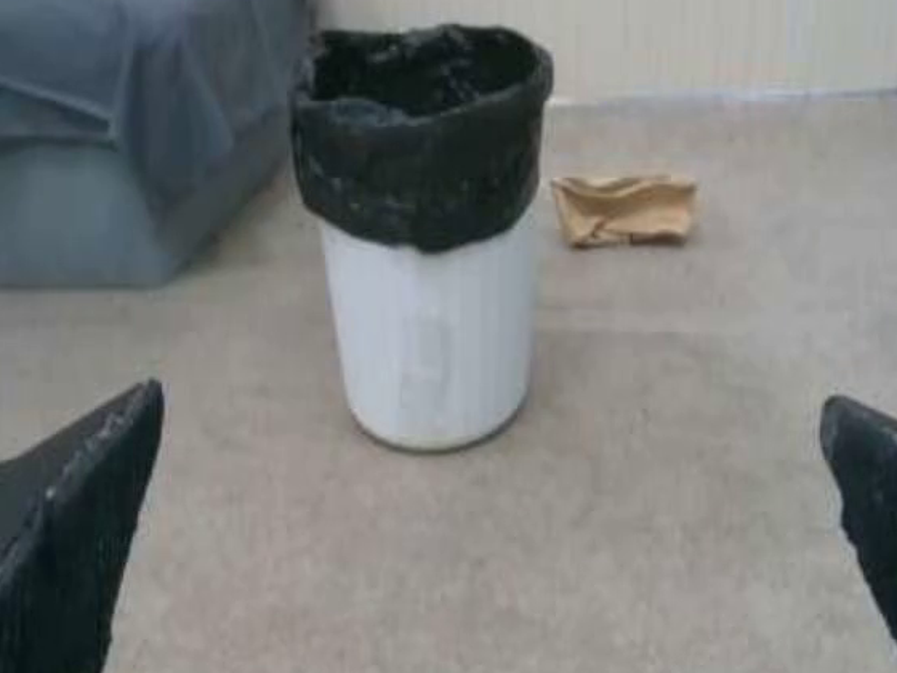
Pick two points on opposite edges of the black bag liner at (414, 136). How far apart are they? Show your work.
True span ≈ 21.3 cm
Endpoints: (293, 129), (538, 145)
Span in pixels = sqrt((538 - 293)^2 + (145 - 129)^2) = 246 px
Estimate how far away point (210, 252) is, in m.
1.21
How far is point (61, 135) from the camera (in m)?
1.04
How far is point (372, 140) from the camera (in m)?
0.63
